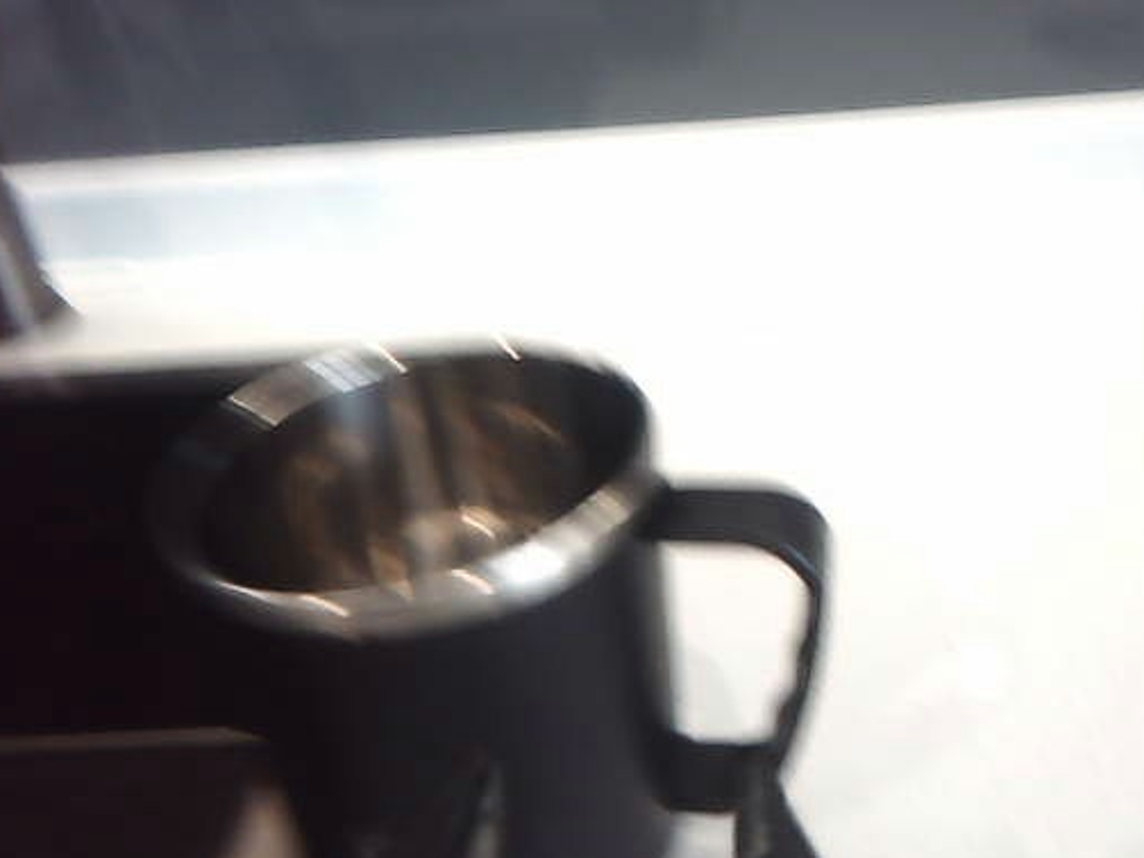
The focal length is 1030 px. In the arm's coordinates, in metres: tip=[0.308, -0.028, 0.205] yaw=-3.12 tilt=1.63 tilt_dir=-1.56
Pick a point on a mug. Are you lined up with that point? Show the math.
Mug: at (434, 602)
Where the gripper would land if lowered vertically: below the image
Error right in the image ≈ -0.037 m
Error up in the image ≈ 0.057 m
Image right, in the arm's axes = (cos(yaw), sin(yaw)) = (cos(-3.12), sin(-3.12)) = (-1.000, -0.022)
Image up, in the arm's axes = (-sin(yaw), cos(yaw)) = (0.022, -1.000)
Move = error right × image right + error up × image up = -0.037 × (-1.000, -0.022) + 0.057 × (0.022, -1.000) = (0.038, -0.056) m
New position = tip + move = (0.308, -0.028) + (0.038, -0.056) = (0.346, -0.084) m
Distance to move = √(0.038² + (-0.056)²) = 0.068 m
Lined up (within 0.02 m)? 0.068 ≥ 0.02, so no
